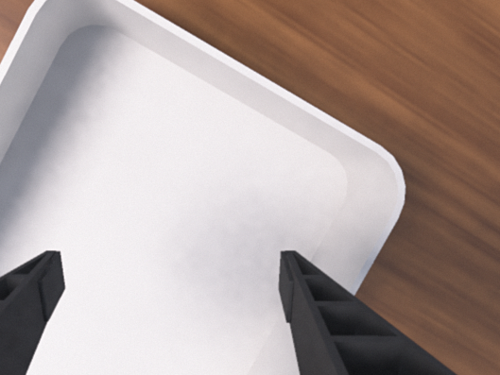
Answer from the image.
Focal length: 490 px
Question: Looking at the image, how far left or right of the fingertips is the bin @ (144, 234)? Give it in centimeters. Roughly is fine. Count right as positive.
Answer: -2

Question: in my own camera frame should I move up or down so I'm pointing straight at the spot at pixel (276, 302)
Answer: down

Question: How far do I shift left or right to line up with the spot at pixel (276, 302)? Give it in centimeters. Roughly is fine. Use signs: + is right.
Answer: 5

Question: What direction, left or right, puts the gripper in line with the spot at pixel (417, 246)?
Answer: right

